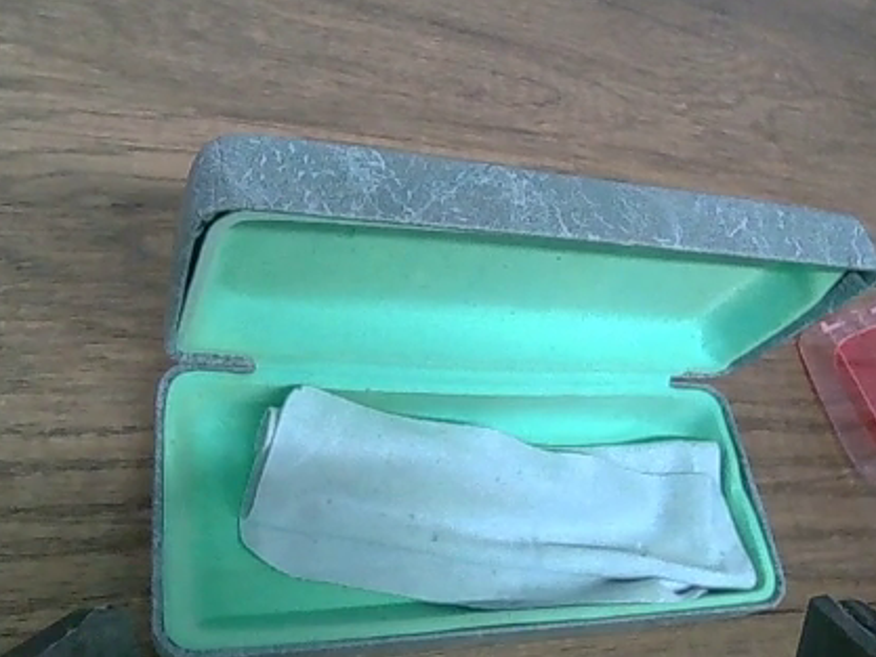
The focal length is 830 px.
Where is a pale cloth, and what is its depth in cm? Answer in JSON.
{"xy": [477, 515], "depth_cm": 20.5}
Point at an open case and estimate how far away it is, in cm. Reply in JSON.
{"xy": [498, 231], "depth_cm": 15.2}
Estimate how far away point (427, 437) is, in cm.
20.3
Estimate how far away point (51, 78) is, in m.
0.234
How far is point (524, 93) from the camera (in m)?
0.310
